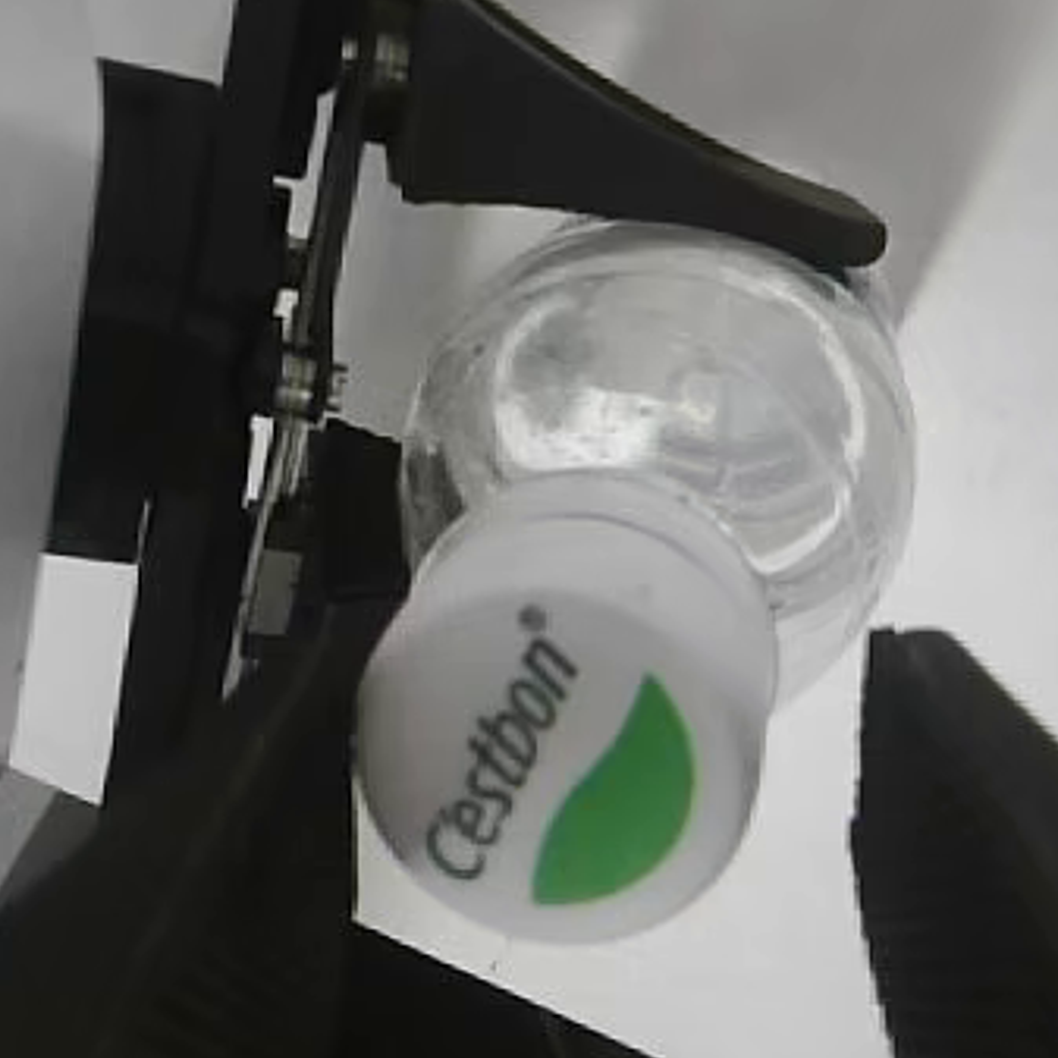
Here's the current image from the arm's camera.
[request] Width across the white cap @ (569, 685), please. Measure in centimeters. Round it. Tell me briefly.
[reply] For the white cap @ (569, 685), the width is 3 centimeters.
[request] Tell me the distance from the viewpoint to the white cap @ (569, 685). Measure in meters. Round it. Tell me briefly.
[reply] The white cap @ (569, 685) sits 0.11 meters from the camera.
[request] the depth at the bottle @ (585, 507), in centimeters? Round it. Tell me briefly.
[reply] Seen from the camera, the bottle @ (585, 507) lies at a depth of 12 centimeters.
